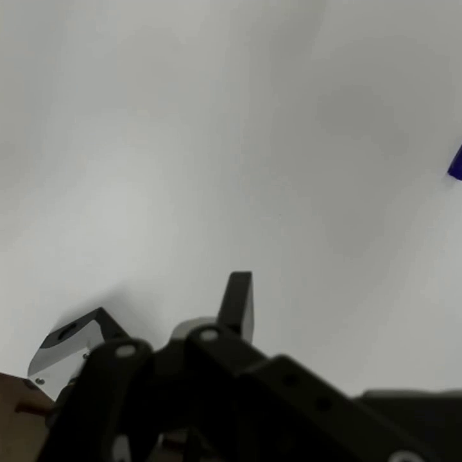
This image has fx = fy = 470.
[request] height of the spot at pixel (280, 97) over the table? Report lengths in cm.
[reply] 0 centimetres
